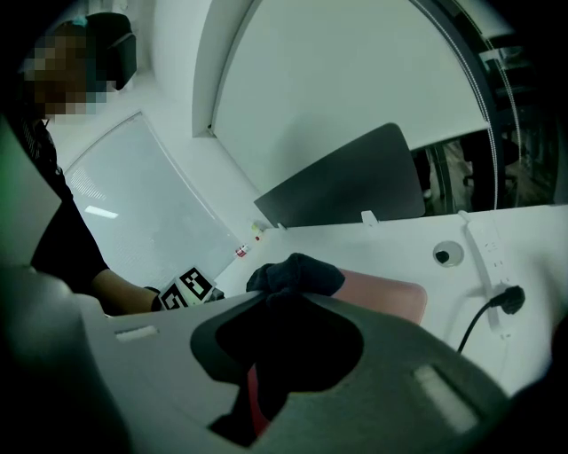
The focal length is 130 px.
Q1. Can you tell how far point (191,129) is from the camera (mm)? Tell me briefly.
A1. Point (191,129) appears at a camera distance of 765 millimeters.

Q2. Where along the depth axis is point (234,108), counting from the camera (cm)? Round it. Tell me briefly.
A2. In camera coordinates, point (234,108) has a depth of 60 centimeters.

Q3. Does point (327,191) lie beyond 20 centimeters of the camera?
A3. yes

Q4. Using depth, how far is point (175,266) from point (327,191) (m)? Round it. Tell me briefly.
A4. Measured in 3D, the distance from point (175,266) to point (327,191) is 1.10 meters.

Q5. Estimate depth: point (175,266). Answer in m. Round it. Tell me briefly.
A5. Looking through the camera, point (175,266) is about 0.81 meters away.

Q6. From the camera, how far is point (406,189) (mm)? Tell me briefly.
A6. The distance between the lens and point (406,189) is 238 millimeters.

